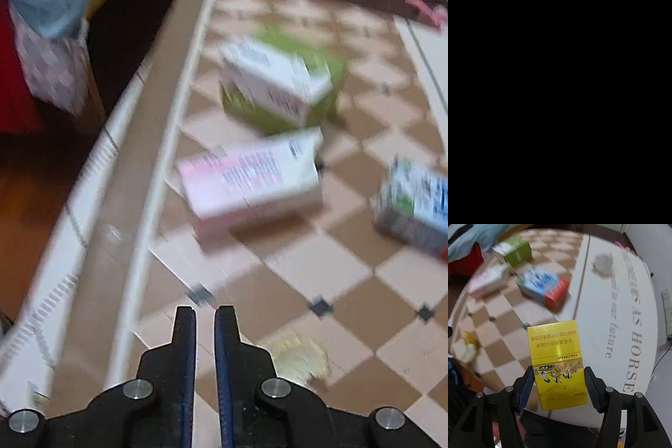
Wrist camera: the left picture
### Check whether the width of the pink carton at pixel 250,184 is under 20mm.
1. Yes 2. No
2. No

